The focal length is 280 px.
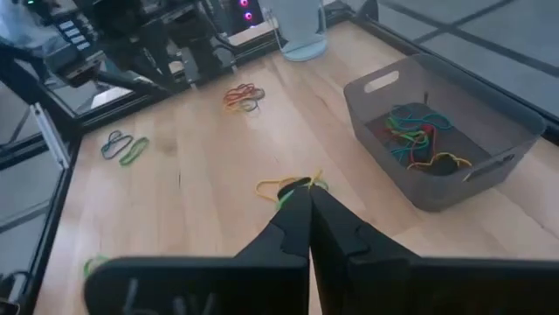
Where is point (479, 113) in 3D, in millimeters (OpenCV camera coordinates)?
(259, -56, 360)

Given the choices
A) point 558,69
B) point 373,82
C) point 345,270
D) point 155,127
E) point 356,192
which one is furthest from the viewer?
point 558,69

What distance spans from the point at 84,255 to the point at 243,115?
1.146 feet

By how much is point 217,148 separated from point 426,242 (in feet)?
1.17

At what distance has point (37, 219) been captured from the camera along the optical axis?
51.1 cm

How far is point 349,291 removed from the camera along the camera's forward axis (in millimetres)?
62

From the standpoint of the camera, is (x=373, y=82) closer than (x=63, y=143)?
Yes

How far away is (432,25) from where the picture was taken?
182.6 centimetres

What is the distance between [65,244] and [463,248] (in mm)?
565

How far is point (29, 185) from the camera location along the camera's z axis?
0.59 metres

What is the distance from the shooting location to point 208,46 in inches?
25.31

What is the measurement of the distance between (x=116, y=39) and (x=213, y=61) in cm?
36.4

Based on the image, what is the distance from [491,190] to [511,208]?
28 mm

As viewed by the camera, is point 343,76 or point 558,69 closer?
point 343,76

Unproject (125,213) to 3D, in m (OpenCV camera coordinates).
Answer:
(-0.252, 0.094, 0.466)

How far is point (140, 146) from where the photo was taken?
22.87 inches

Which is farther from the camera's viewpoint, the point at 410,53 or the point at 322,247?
the point at 410,53

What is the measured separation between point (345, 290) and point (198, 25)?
0.66m

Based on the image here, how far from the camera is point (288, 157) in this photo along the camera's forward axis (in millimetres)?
453

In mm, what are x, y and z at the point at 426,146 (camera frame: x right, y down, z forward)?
(196, -14, 372)

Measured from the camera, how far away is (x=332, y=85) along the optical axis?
545mm

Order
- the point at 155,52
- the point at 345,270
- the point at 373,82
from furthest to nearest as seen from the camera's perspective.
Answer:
1. the point at 373,82
2. the point at 155,52
3. the point at 345,270

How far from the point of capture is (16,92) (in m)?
0.57
